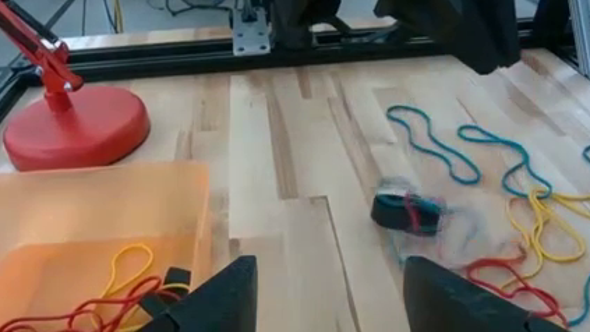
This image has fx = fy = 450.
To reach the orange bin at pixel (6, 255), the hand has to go left.
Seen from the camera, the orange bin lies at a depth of fourteen inches.
